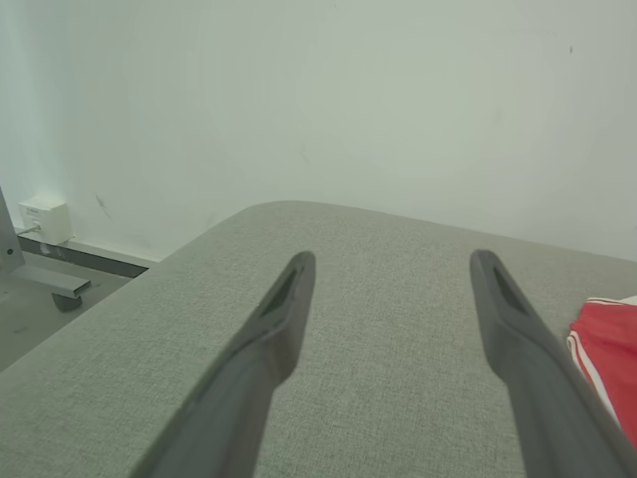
distance from camera to the spot at pixel (170, 57) ... 0.74 m
lens-to-spot at pixel (114, 339) distance ... 0.32 m
the spot at pixel (584, 329) or the spot at pixel (349, 152) nearer camera ... the spot at pixel (584, 329)
deeper object, the spot at pixel (262, 143) vs the spot at pixel (83, 234) ... the spot at pixel (83, 234)
the spot at pixel (59, 189) distance from viewpoint ... 0.95 m
point-to-point distance the spot at pixel (584, 329)–the spot at pixel (114, 339) ... 0.37 m
